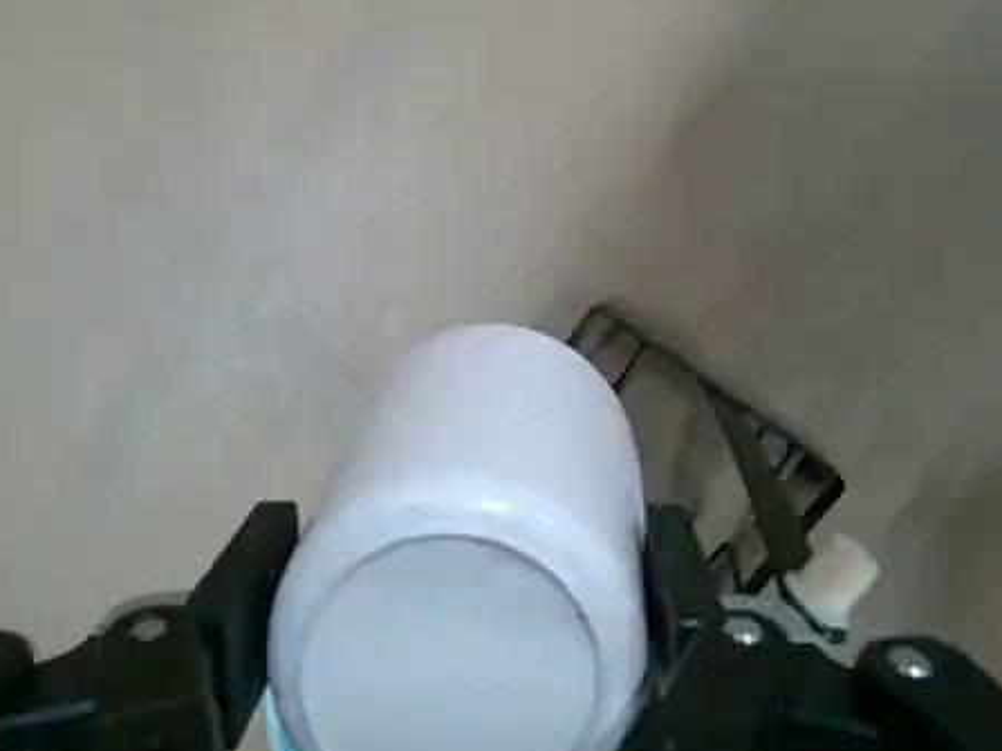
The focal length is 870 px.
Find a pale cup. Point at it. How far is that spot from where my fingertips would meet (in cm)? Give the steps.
Where the fingertips would meet: pixel (475, 541), depth: about 15.6 cm
Pale cup: pixel (460, 572), depth: about 12.4 cm
Ahead = object depth - fingertip depth = 12.4 - 15.6 = -3.2 cm
Right of the fingertips: about 0.0 cm
Down from the fingertips: about -0.6 cm
Straight-line distance = sqrt(ahead^2 + right^2 + down^2) = sqrt((-3.2)^2 + 0.0^2 + (-0.6)^2) = 3.3 cm
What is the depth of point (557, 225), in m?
0.377
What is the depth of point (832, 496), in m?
0.378
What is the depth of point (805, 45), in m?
0.361
